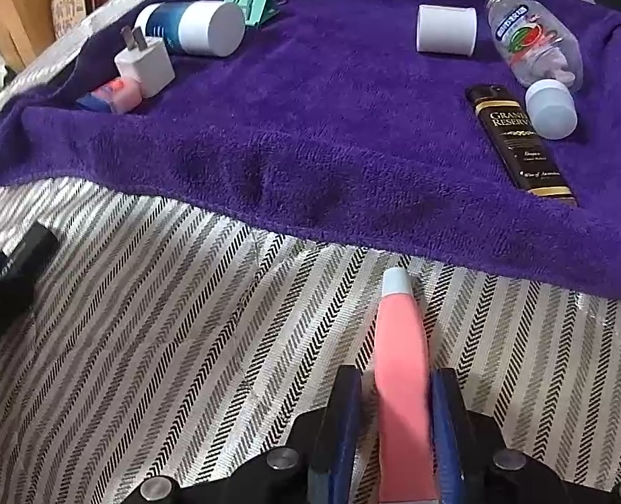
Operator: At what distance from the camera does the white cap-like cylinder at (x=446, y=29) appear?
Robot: 0.191 metres
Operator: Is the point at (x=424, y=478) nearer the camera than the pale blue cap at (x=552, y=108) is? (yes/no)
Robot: yes
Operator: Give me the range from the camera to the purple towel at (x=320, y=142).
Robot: 0.129 metres
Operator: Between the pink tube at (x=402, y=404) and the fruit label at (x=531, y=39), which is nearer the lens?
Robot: the pink tube
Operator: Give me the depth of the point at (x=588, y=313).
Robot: 0.122 metres
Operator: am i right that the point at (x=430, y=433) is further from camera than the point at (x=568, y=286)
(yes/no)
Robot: no
